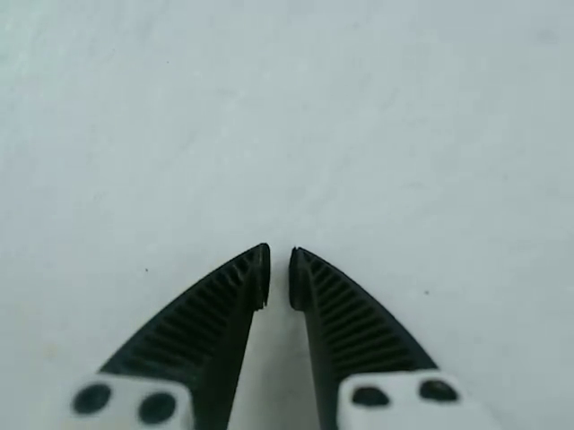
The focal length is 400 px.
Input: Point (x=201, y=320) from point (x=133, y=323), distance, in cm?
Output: Approx. 9 centimeters
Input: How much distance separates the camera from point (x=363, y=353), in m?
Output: Approx. 0.09 meters
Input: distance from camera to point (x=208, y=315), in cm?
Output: Approx. 10 centimeters
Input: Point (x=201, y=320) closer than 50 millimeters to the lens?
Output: No
